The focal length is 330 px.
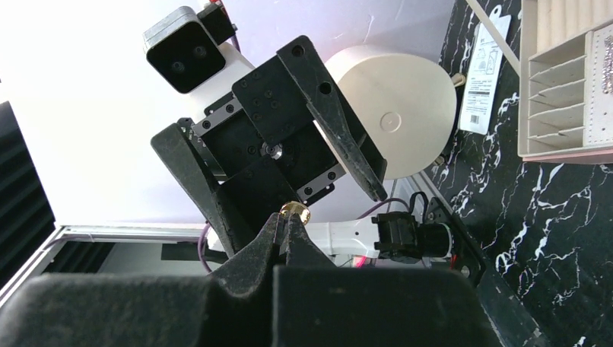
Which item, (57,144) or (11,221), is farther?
(11,221)

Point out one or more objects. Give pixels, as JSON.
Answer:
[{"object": "small gold ring", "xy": [294, 208]}]

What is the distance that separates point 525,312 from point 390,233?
0.214 m

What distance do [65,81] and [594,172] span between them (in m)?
0.945

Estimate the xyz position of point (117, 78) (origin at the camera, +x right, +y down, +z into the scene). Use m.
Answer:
(-0.423, -0.212, 0.730)

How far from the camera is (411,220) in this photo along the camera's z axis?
1.896ft

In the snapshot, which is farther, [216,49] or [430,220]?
[430,220]

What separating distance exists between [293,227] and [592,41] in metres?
0.310

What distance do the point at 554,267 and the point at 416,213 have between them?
37.9 centimetres

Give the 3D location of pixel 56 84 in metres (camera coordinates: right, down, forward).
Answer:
(-0.563, -0.200, 0.730)

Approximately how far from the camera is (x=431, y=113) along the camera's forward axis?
581 mm

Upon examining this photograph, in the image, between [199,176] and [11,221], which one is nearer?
[199,176]

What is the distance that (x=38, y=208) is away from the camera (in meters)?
2.773

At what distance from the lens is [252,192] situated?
22.7 centimetres

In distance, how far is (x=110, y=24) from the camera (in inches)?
26.58

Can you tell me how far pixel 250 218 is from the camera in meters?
0.228

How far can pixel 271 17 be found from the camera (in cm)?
68.8

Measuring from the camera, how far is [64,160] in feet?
2.702
